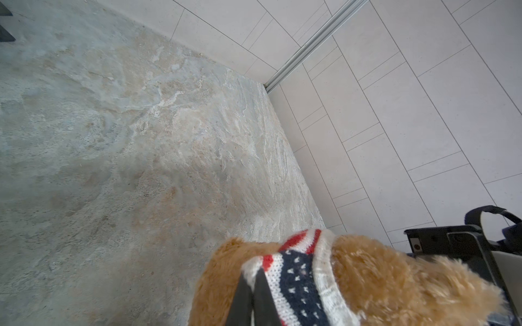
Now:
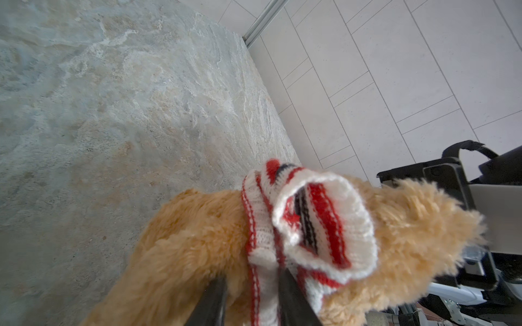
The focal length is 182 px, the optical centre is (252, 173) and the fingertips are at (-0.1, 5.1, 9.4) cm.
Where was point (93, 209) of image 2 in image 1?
[146, 247]
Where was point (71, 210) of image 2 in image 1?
[130, 248]
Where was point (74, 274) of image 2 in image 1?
[129, 305]
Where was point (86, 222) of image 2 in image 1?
[140, 258]
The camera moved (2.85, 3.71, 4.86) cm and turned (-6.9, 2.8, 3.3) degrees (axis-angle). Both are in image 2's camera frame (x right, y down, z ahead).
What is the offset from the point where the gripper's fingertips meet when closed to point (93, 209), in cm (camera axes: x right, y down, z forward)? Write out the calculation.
In image 1: (146, 247)
Lens distortion: small
With the camera's turn undone = (146, 247) rotated by (6.9, -2.8, -3.3) degrees = (142, 230)
Shift in x = 142 − 93 = 49 px
Pixels from centre = 142 − 252 = -110 px
Depth = (focal length × move right − pixels from centre × move ahead) / shift = (182 × 2.85 − (-110) × 4.86) / 49 = (518.7 − (-534.6)) / 49 = 1053.3 / 49 = 21.5 cm
Right of the camera ≈ -18.7 cm
Down from the camera ≈ 3.9 cm
From the fingertips = (right, down, depth) − fingertips = (-18.7, 3.9, 21.5) − (-0.1, 5.1, 9.4) = (-18.6, -1.2, 12.1) cm
Would closing now pinch that exact spot? no
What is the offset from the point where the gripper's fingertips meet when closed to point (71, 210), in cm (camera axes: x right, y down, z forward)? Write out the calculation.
In image 1: (130, 248)
Lens distortion: small
With the camera's turn undone = (130, 248) rotated by (6.9, -2.8, -3.3) degrees = (126, 232)
Shift in x = 126 − 71 = 55 px
Pixels from centre = 126 − 252 = -126 px
Depth = (focal length × move right − pixels from centre × move ahead) / shift = (182 × 2.85 − (-126) × 4.86) / 55 = (518.7 − (-612.36)) / 55 = 1131.06 / 55 = 20.6 cm
Right of the camera ≈ -20.5 cm
Down from the camera ≈ 3.9 cm
From the fingertips = (right, down, depth) − fingertips = (-20.5, 3.9, 20.6) − (-0.1, 5.1, 9.4) = (-20.4, -1.2, 11.2) cm
Would closing now pinch that exact spot? no
